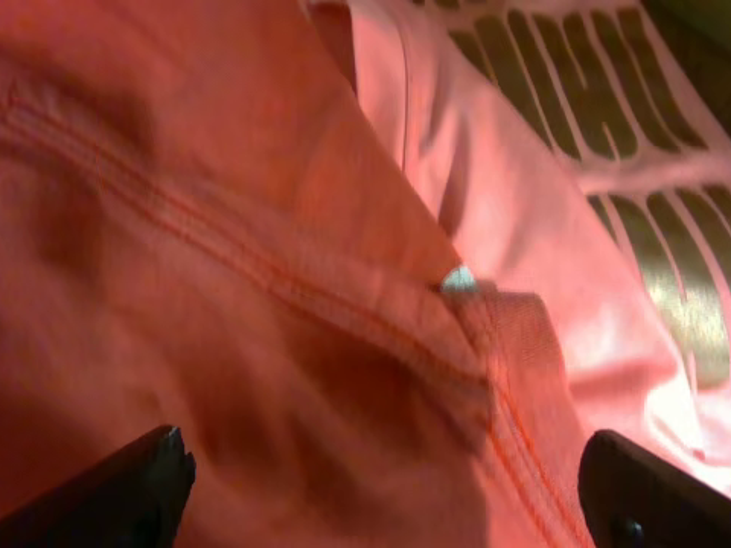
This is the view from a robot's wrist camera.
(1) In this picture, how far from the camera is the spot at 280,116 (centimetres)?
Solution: About 14.5 centimetres.
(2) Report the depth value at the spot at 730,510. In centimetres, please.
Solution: The depth is 6.0 centimetres.
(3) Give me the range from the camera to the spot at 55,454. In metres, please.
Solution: Depth: 0.119 metres.
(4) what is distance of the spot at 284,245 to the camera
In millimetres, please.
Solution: Roughly 128 millimetres from the viewpoint.
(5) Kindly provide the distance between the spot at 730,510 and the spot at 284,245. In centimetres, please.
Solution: 10.2 centimetres or so.
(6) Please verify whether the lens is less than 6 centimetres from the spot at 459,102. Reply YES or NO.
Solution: NO.
